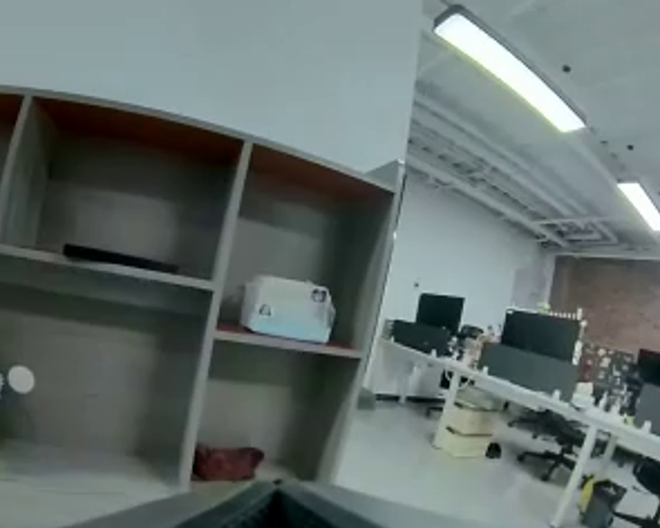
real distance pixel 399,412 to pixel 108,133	3.63 meters
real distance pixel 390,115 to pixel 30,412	0.89 meters
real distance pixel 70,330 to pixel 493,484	2.72 meters
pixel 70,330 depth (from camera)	0.43 meters
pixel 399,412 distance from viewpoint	3.40 meters
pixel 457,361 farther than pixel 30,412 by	2.46 meters
